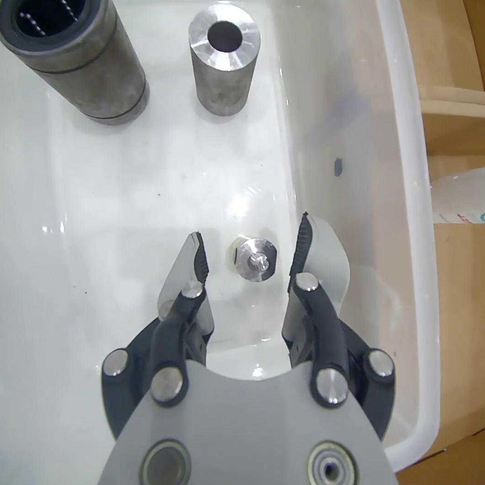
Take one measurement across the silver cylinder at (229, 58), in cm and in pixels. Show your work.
Real span: about 3.6 cm
Edges: (192, 64), (258, 54)
Span in pixels = sqrt((258 - 192)^2 + (64 - 54)^2) = 67 px
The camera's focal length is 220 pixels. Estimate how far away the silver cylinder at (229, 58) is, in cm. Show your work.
Depth = focal length * real span / span in pixels = 220 * 3.6 / 67 = 11.8 cm
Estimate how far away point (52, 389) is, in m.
0.149
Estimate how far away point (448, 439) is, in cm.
20.9
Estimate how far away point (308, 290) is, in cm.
8.6
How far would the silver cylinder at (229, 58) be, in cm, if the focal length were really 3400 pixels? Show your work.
Depth = focal length * real span / span in pixels = 3400 * 3.6 / 67 = 182.7 cm
